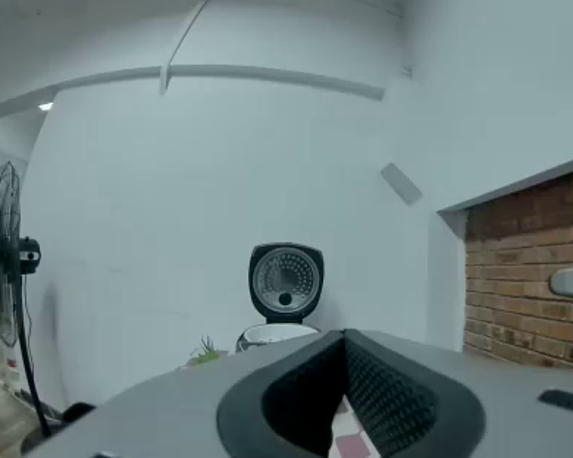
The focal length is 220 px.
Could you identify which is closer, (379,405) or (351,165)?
(379,405)

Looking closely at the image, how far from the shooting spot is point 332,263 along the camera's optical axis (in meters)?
0.956

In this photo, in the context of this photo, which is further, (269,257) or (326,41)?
(326,41)

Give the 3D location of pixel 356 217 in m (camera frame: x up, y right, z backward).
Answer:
(0.052, 0.319, -0.984)

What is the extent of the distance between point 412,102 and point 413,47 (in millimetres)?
522

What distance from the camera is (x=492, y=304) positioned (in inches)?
22.91

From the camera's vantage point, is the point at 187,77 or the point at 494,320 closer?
the point at 494,320

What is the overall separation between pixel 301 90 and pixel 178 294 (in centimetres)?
116.1

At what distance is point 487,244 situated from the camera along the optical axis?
64.7 cm

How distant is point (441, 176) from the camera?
771 millimetres

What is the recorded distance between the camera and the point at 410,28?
1.014 metres

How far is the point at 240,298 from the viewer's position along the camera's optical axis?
94.1 centimetres

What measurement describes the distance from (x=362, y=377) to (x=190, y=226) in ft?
3.319

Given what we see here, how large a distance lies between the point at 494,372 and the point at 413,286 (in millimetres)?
993

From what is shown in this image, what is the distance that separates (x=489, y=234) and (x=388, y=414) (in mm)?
946

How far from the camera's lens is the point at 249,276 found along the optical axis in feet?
2.504

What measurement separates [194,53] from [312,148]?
0.880m

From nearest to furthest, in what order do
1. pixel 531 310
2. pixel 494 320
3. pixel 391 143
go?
pixel 531 310
pixel 494 320
pixel 391 143

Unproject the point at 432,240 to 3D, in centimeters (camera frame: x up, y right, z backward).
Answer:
(-4.9, 62.0, -80.9)

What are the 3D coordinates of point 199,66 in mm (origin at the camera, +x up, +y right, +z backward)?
(853, -509, -1044)

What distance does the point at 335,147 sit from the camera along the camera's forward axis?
3.388 feet

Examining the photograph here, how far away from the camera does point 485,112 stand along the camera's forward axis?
51.4 centimetres

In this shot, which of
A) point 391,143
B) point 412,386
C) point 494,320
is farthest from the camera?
point 391,143
